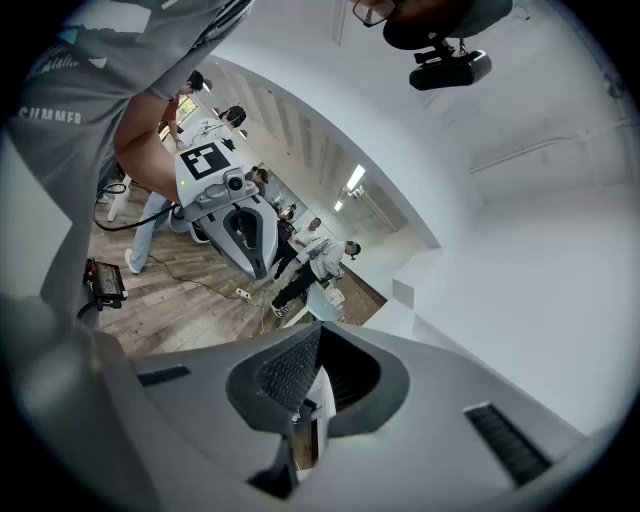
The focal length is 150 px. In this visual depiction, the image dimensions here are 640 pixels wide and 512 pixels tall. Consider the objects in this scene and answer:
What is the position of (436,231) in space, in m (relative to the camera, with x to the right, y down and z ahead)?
(1.049, -0.199, 1.200)

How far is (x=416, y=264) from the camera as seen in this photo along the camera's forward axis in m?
1.371

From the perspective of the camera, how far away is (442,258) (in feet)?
3.797

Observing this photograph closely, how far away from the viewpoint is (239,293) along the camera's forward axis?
185.9cm

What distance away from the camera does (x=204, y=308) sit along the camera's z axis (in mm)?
1225

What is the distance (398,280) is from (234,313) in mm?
1818

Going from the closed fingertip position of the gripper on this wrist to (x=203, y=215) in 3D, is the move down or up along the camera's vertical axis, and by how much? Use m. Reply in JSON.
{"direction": "up", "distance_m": 0.096}

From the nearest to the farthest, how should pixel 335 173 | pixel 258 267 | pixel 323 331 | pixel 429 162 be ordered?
pixel 323 331, pixel 258 267, pixel 429 162, pixel 335 173

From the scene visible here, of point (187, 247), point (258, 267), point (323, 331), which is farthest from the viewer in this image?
point (187, 247)

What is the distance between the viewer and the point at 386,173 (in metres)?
1.124

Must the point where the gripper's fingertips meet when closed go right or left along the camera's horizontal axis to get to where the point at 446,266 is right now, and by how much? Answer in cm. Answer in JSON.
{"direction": "right", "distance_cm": 114.1}

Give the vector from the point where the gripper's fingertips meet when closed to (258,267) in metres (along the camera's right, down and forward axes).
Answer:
(-0.060, -0.038, 0.044)

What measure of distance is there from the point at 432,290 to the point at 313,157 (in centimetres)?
529.9

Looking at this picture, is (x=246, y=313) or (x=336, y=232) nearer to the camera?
(x=246, y=313)

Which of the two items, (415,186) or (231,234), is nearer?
(231,234)

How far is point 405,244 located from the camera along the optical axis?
2337 mm

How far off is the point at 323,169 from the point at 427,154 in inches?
172.23

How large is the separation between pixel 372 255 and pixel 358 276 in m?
0.586

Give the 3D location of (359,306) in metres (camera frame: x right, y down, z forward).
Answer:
(0.575, 0.833, 2.253)

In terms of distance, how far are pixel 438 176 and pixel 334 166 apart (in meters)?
3.615

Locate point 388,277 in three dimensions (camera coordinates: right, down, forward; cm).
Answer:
(92.2, 34.2, 200.9)

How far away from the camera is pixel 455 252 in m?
1.170

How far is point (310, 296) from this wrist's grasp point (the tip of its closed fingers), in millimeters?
1775

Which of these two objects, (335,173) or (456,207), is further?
(335,173)

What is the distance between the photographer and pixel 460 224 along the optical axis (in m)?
1.220

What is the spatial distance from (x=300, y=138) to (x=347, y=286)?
15.793ft

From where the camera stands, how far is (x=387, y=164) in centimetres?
111.8
